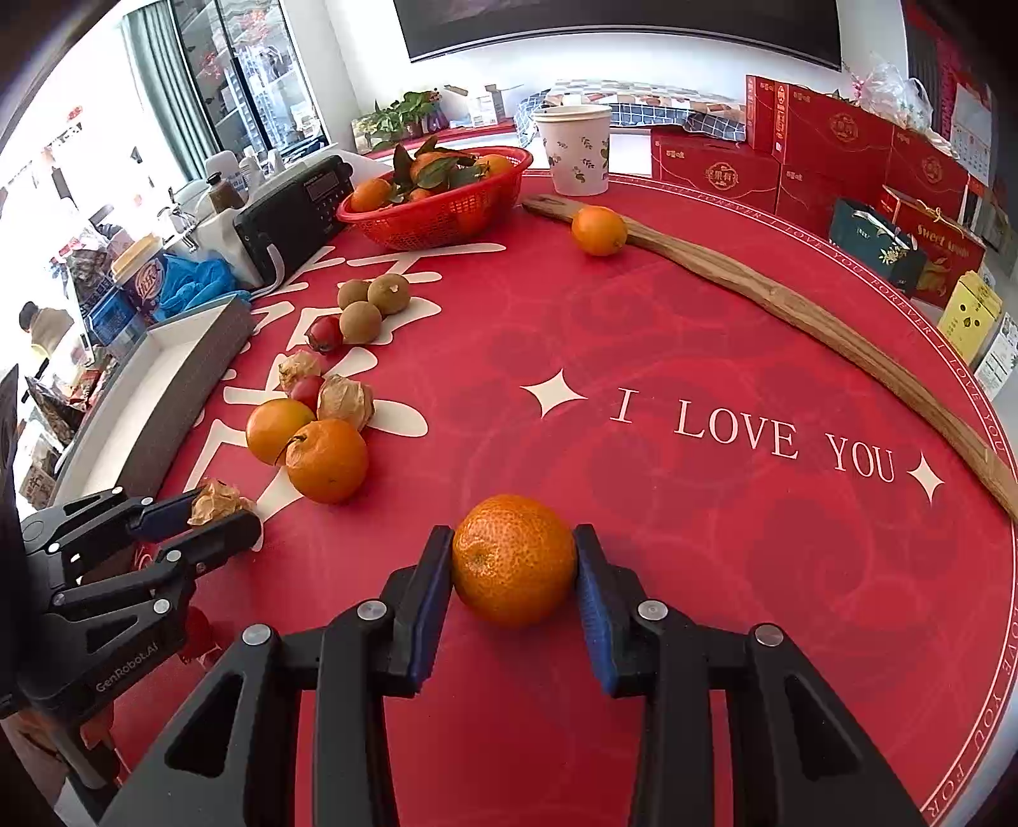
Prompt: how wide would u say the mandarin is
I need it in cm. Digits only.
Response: 3

